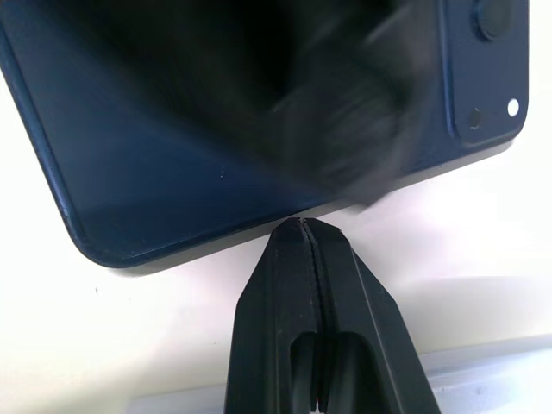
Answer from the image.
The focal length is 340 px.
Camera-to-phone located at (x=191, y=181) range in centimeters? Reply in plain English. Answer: The depth is 8.3 centimetres.
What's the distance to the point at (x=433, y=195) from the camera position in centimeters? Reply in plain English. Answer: Somewhere near 11.5 centimetres.
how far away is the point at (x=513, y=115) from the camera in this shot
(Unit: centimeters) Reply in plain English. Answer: It's 11.5 centimetres away.
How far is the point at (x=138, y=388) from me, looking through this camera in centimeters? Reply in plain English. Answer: It's about 9.5 centimetres away.
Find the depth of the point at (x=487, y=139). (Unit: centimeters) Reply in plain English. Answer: 11.1 centimetres from the camera.
